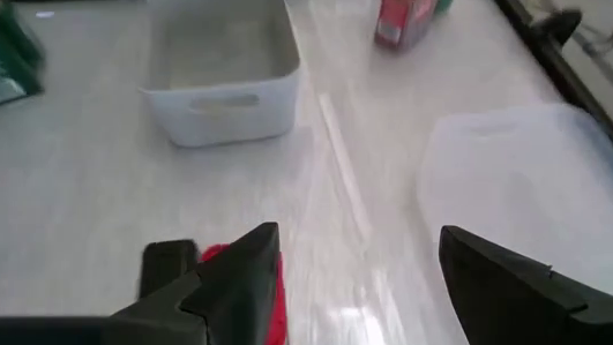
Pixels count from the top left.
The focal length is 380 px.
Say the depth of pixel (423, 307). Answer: Roughly 28.5cm.
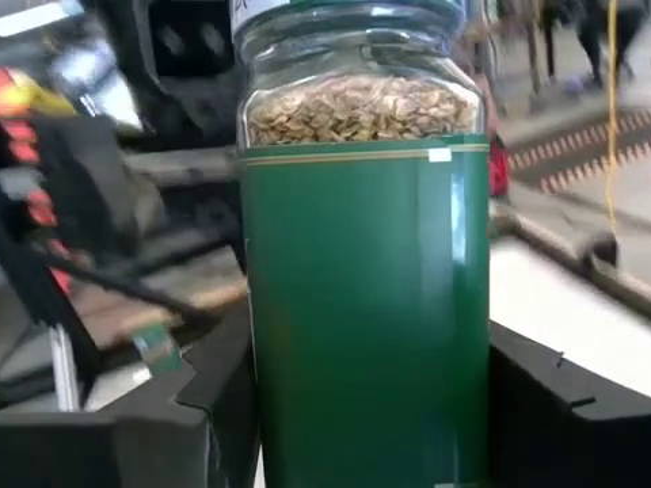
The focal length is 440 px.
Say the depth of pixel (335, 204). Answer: Roughly 6.9cm.
